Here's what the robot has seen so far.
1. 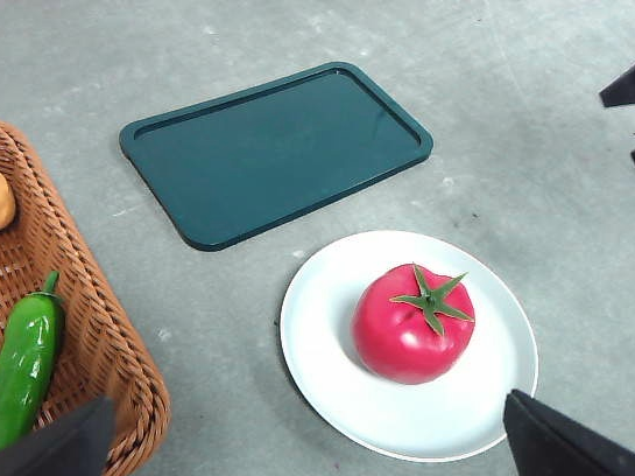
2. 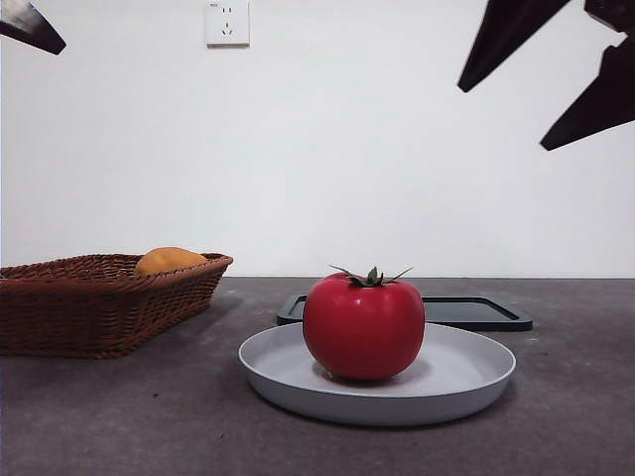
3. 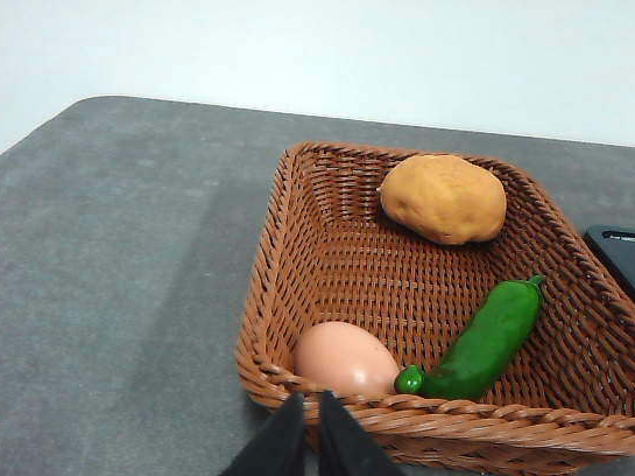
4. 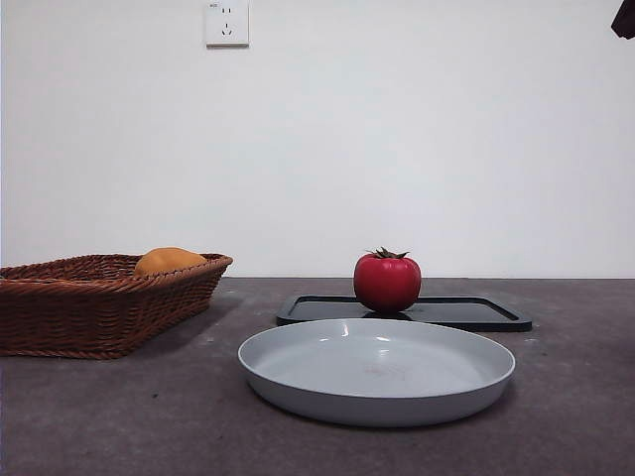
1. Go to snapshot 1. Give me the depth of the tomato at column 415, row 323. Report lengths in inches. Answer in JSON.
{"result_in": 13.1}
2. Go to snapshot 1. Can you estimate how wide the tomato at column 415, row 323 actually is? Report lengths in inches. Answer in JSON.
{"result_in": 2.9}
